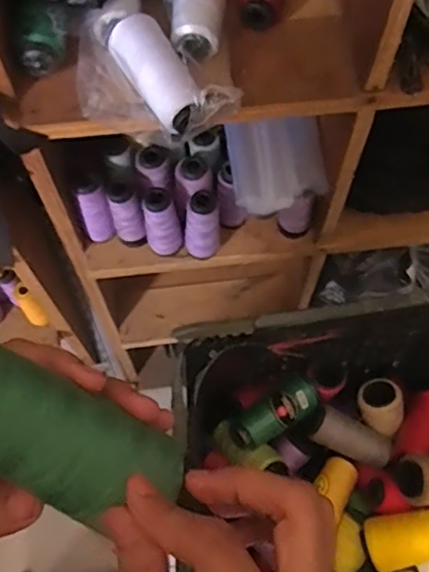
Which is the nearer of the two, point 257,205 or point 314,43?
point 314,43

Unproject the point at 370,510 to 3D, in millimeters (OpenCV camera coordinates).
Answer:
(190, 273, 709)

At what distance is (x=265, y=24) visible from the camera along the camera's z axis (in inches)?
22.40

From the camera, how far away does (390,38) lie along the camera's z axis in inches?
19.36

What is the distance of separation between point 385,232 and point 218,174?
0.253 m

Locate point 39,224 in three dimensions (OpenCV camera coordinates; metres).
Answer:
(-0.261, -0.092, 0.888)

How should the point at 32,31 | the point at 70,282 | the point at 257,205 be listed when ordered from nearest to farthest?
1. the point at 32,31
2. the point at 257,205
3. the point at 70,282

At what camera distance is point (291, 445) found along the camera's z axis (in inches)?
29.16

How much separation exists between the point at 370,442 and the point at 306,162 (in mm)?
351

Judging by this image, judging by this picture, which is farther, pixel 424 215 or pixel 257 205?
pixel 424 215

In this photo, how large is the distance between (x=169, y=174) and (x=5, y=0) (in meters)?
0.285

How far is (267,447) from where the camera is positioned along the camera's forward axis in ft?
2.326

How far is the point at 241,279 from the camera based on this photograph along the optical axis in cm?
109.2

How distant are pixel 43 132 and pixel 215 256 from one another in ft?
1.075

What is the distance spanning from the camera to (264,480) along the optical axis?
21.6 cm

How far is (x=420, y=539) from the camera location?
0.626 meters

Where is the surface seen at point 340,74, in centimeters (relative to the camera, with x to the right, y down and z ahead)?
(11.7, -19.6, 54.8)

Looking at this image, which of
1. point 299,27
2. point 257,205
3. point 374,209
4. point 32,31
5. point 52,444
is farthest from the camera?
point 374,209

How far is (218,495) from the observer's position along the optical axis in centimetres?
22.0

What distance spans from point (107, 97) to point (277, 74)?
0.530 feet

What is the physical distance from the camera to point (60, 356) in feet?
0.779

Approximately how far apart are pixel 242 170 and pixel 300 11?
0.185 m

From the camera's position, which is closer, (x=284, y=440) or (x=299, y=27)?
(x=299, y=27)
